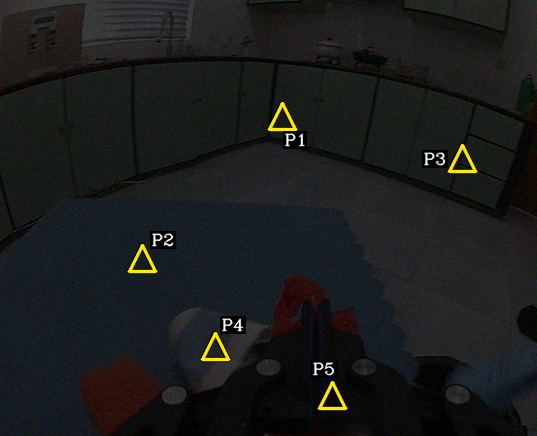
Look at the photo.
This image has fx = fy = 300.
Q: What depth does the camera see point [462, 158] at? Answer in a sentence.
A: The estimated depth of point [462, 158] from the camera is 175cm.
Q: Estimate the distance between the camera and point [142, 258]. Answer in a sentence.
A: By my estimate, point [142, 258] is 37cm from the camera.
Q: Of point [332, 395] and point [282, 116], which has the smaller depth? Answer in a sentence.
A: When point [332, 395] and point [282, 116] are compared by distance to the camera, the closer is point [332, 395].
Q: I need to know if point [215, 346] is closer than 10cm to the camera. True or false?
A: false
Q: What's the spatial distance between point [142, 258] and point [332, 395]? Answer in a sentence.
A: The straight-line distance between point [142, 258] and point [332, 395] is 35cm.
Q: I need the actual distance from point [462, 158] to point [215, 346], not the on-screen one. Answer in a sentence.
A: The distance of point [462, 158] from point [215, 346] is about 214cm.
